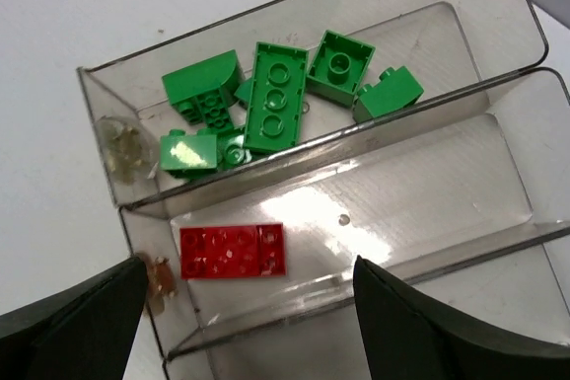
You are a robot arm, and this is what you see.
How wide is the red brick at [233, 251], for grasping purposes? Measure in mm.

31 mm

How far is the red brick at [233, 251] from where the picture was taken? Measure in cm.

23.2 cm

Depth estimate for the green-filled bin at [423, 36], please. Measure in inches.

9.8 in

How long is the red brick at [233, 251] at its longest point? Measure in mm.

63 mm

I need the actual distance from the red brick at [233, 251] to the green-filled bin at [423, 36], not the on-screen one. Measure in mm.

186 mm

